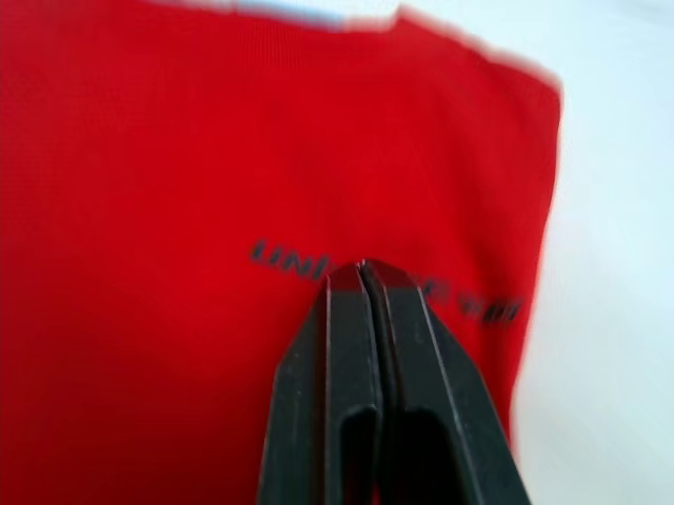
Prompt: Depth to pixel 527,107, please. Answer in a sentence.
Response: The depth is 13 centimetres.

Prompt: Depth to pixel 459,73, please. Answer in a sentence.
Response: The depth is 13 centimetres.

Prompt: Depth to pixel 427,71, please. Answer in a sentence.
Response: The depth is 13 centimetres.

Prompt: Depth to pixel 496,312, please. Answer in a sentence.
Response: The depth is 10 centimetres.

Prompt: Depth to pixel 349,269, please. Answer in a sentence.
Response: The depth is 9 centimetres.

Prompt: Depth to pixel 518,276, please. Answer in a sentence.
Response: The depth is 10 centimetres.

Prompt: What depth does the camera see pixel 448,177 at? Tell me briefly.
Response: 11 centimetres from the camera.

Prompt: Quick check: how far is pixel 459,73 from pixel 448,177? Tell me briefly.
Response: Roughly 4 centimetres.

